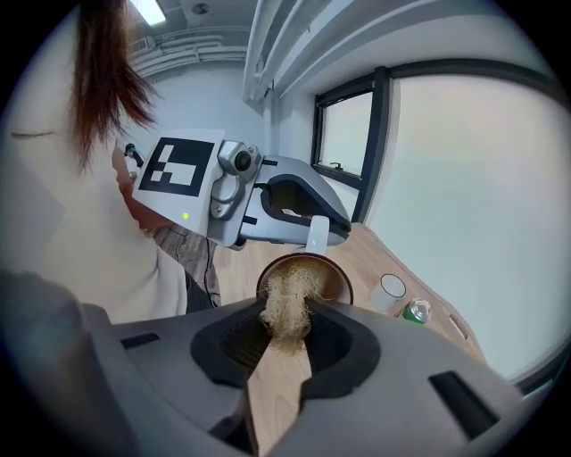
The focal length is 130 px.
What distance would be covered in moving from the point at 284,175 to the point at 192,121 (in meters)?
2.48

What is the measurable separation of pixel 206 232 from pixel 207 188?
0.04m

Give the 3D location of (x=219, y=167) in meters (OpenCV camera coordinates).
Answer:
(-0.055, -0.052, 0.099)

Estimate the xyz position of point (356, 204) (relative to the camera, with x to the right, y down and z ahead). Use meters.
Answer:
(0.577, -0.211, 1.035)

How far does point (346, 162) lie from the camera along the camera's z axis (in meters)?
1.14

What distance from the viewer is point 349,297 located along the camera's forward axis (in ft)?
0.30

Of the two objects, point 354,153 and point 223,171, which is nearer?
point 223,171

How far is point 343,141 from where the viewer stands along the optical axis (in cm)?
110.6

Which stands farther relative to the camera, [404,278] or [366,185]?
[366,185]

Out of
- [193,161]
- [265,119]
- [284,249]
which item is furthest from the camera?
[265,119]

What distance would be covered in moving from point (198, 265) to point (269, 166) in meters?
1.54

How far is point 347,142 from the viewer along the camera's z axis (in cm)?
106.0

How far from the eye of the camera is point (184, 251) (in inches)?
56.80

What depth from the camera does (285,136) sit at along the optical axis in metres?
1.63

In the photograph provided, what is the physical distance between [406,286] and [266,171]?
0.57 metres

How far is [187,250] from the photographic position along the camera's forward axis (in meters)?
1.46

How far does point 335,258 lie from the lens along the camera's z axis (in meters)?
0.49
